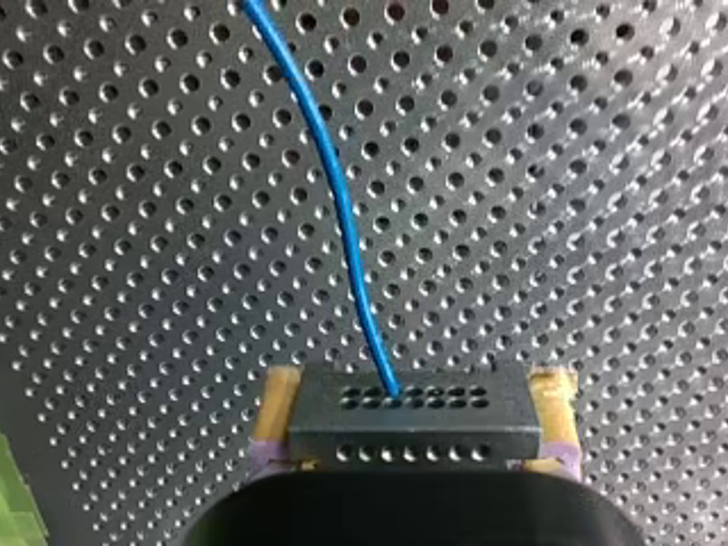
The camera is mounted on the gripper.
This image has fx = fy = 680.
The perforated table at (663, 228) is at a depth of 14 inches.
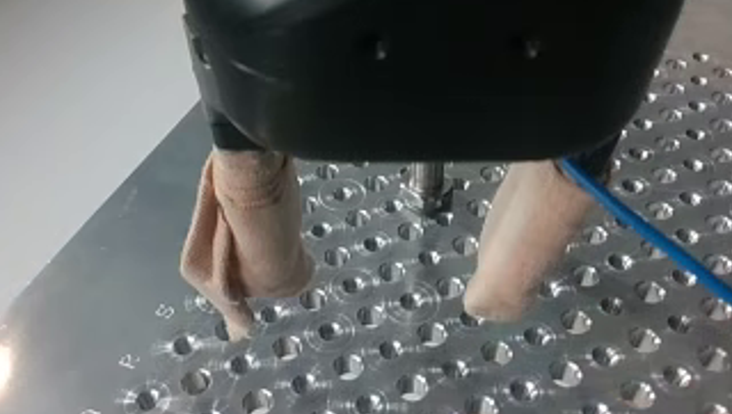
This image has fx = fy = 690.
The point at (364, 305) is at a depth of 9 inches.
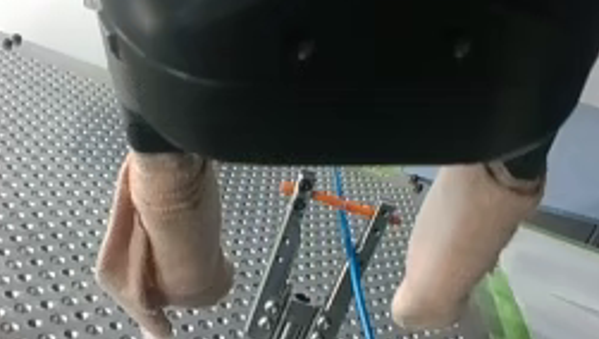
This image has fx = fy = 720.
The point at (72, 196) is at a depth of 21 inches.
